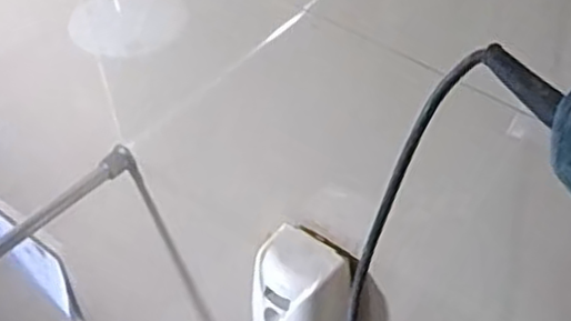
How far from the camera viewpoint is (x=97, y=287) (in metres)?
2.734

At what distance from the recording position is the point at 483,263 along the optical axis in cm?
152.7

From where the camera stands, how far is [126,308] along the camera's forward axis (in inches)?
108.32

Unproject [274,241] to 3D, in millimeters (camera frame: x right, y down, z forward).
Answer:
(-10, 78, 752)

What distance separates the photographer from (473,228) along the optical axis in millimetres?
1499

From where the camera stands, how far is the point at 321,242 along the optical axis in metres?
0.752

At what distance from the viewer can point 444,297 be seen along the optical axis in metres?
1.605

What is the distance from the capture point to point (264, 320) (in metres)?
0.768

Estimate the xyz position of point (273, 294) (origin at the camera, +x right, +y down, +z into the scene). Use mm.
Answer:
(-11, 128, 748)

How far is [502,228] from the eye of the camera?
1.433 metres

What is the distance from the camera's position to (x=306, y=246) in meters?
0.748
